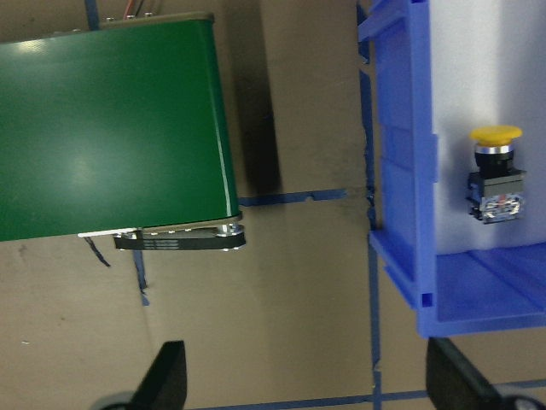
(1) If a perception system reported the white foam's side relative to the gripper in the camera view with left and right swapped by a bug, which side would it report, left or right?
(A) left
(B) right
Solution: A
(2) Turn this picture through a full turn: is the white foam then on the right or left of it?
(A) right
(B) left
Solution: A
